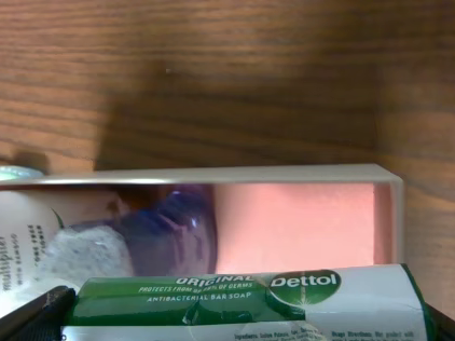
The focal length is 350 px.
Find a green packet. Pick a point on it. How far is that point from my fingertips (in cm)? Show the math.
Where the fingertips would meet: pixel (231, 321), depth ≈ 9.5 cm
Green packet: pixel (322, 328), depth ≈ 7.1 cm
Ahead = object depth - fingertip depth = 7.1 - 9.5 = -2.4 cm
Right of the fingertips ≈ 1.9 cm
Down from the fingertips ≈ -0.7 cm
Total distance = √(ahead² + right² + down²) = √((-2.4)² + 1.9² + (-0.7)²) = 3.1 cm
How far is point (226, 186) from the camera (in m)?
0.221
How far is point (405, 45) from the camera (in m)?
0.183
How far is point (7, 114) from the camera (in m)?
0.270
